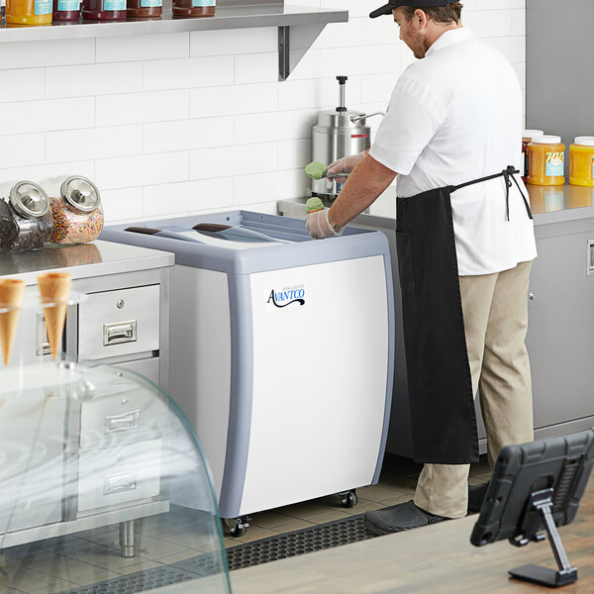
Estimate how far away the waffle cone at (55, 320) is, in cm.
239.6
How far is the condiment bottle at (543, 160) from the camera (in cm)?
727.9
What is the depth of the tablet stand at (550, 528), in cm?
267.7
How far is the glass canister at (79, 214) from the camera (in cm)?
530.2
